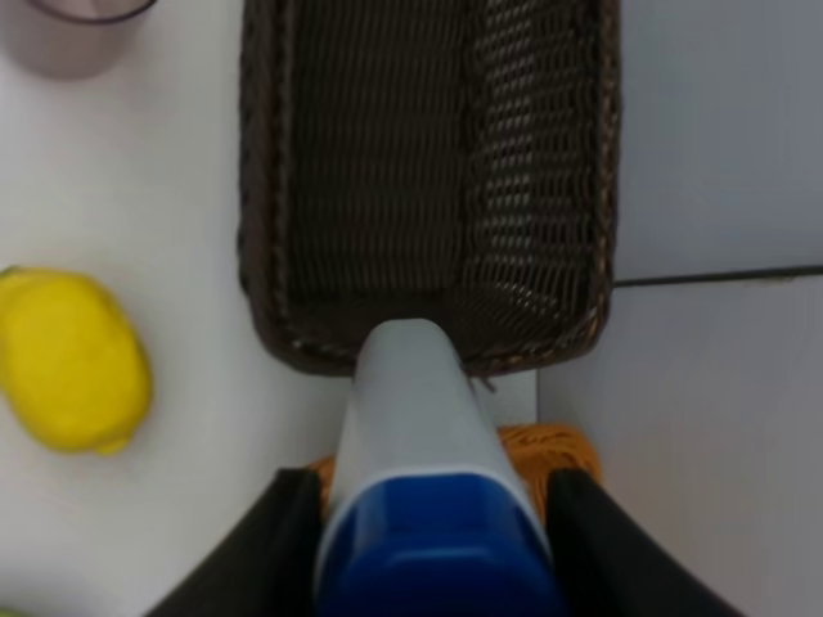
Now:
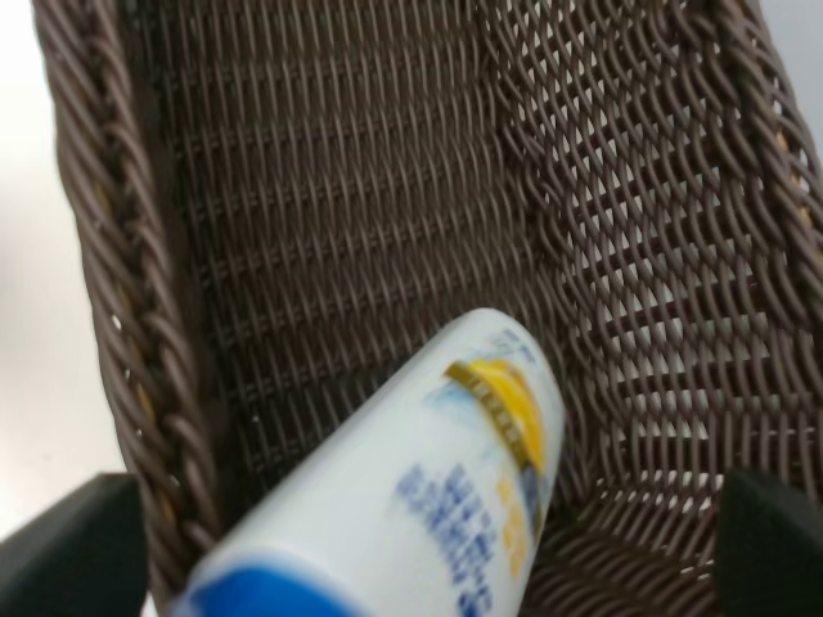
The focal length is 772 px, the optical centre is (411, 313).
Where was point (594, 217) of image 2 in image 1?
[500, 122]
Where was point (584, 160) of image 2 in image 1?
[505, 84]
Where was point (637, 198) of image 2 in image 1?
[527, 116]
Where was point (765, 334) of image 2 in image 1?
[567, 210]
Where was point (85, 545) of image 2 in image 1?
on the gripper
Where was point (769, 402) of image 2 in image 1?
[558, 248]
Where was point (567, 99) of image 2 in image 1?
[506, 43]
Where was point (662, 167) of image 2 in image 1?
[544, 101]
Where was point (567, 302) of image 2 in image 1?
[470, 173]
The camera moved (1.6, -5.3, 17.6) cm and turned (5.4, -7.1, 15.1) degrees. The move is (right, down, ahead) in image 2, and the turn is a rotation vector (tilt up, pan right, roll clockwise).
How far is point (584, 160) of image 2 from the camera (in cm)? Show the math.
Match in image 1: (505, 84)
Lens distortion: small
Corrected for the turn = (505, 84) rotated by (-5.4, 7.1, -15.1) degrees = (546, 128)
Shift in x = 546 - 584 = -38 px
Pixels from centre = 546 - 411 = 135 px
Depth = (focal length * move right - pixels from centre * move ahead) / shift = (772 * 1.6 - 135 * 17.6) / (-38) = (1235.2 - 2376) / (-38) = -1140.8 / (-38) = 30.0 cm
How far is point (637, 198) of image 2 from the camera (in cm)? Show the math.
Match in image 1: (527, 116)
Lens distortion: small
Corrected for the turn = (527, 116) rotated by (-5.4, 7.1, -15.1) degrees = (576, 152)
Shift in x = 576 - 637 = -61 px
Pixels from centre = 576 - 411 = 165 px
Depth = (focal length * move right - pixels from centre * move ahead) / shift = (772 * 1.6 - 165 * 17.6) / (-61) = (1235.2 - 2904) / (-61) = -1668.8 / (-61) = 27.4 cm
